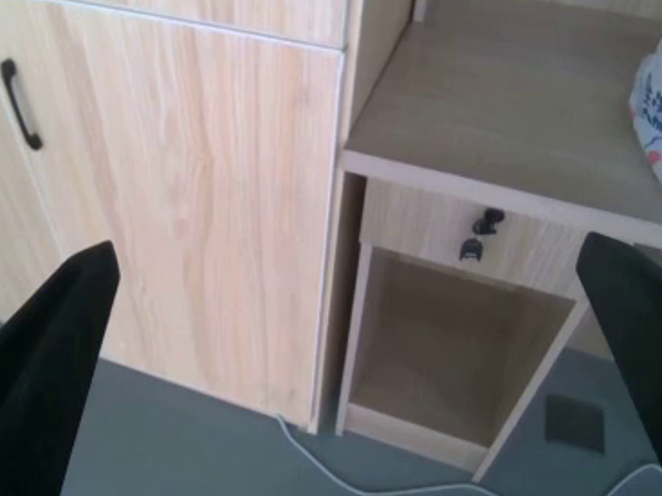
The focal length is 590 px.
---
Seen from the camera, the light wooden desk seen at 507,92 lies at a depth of 70.3 cm.
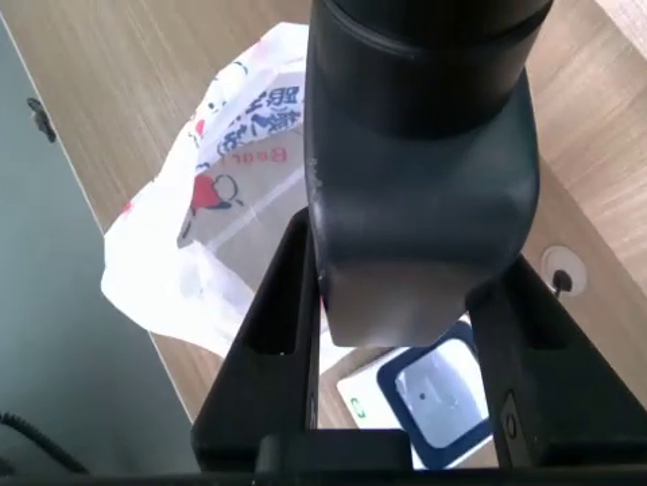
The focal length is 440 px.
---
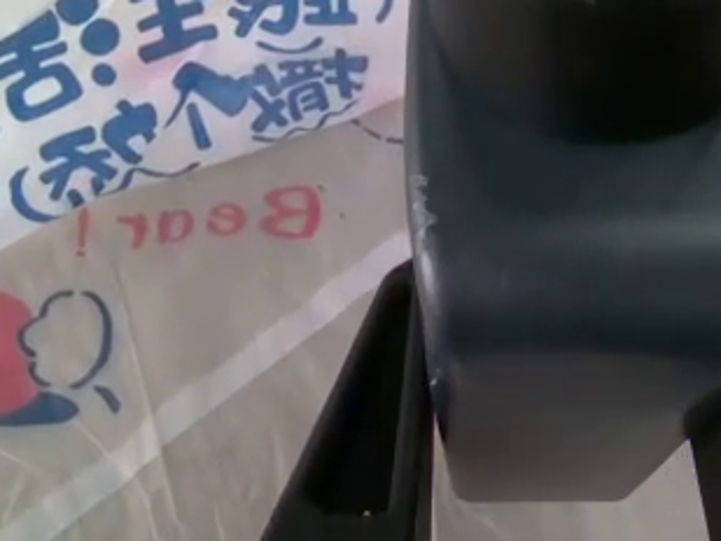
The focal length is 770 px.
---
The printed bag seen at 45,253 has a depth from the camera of 22.0 cm.
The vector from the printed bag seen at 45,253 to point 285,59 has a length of 8.3 cm.
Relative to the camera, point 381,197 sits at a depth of 22.1 cm.
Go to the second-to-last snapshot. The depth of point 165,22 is 45.6 cm.
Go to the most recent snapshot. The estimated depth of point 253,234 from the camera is 21.7 cm.
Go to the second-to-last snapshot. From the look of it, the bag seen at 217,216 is 41.7 cm from the camera.
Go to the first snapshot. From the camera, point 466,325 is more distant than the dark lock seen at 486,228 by 49.2 cm.
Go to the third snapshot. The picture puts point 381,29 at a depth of 22.0 cm.
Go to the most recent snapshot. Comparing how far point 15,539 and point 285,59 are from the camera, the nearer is point 15,539.
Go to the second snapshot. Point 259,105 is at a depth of 43.1 cm.
